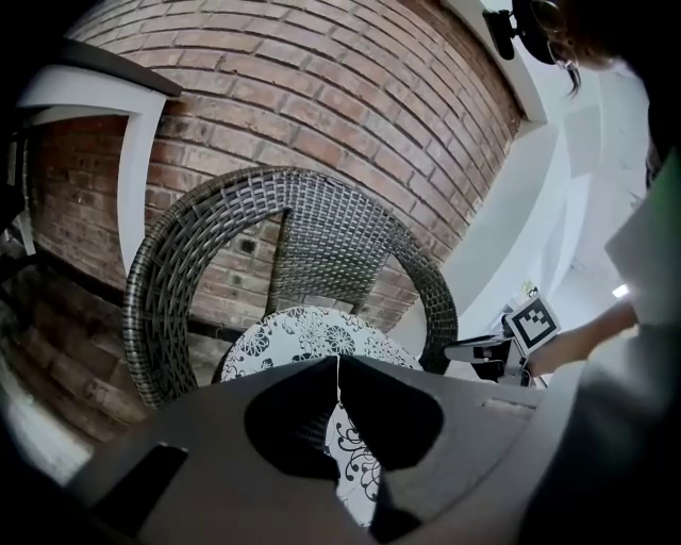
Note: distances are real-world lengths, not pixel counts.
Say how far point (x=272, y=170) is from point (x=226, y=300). 436 millimetres
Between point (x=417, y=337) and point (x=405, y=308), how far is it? 144 millimetres
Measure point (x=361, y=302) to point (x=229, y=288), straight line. 398 millimetres
